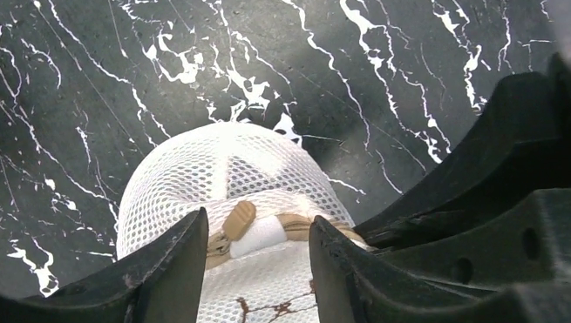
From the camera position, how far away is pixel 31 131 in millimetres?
263

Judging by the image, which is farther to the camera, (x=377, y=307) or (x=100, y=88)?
(x=100, y=88)

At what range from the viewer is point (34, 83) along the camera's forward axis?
0.26 metres

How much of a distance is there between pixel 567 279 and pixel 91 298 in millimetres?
94

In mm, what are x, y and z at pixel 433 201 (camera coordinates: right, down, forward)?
(52, 14, 136)

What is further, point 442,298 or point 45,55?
point 45,55

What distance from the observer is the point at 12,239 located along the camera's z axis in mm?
272

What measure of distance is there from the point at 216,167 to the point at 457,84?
212mm

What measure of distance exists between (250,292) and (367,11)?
22.3 centimetres

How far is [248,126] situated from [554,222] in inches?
8.13

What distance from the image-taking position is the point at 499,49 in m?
0.32

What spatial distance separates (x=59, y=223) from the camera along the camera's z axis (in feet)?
0.91

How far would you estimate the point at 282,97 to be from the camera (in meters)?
0.29

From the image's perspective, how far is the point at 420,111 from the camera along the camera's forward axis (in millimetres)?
313

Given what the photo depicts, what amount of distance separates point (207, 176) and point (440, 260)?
13.5 cm

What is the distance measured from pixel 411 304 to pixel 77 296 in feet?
0.19

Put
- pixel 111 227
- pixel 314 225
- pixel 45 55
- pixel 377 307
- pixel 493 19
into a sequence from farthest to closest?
1. pixel 493 19
2. pixel 111 227
3. pixel 45 55
4. pixel 314 225
5. pixel 377 307

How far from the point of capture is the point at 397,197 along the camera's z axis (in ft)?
1.06

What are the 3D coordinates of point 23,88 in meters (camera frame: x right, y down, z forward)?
(-0.187, -0.053, 0.258)

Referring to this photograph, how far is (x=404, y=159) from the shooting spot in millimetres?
318

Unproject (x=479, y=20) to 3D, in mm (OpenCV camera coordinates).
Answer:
(154, -112, 310)

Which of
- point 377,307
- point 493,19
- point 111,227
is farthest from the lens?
point 493,19

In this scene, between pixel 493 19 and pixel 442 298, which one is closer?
pixel 442 298
